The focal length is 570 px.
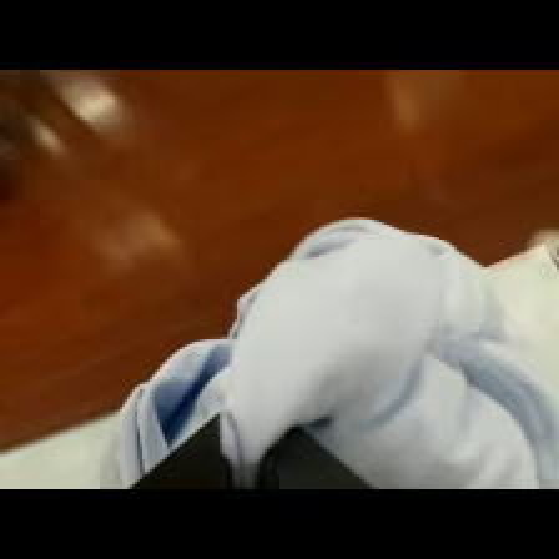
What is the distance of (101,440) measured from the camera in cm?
51.5

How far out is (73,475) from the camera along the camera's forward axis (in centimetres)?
51.3

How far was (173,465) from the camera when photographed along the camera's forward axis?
0.146 meters

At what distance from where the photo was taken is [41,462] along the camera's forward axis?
0.533m

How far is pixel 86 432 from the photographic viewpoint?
0.526 metres

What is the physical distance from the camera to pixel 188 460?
0.150 metres
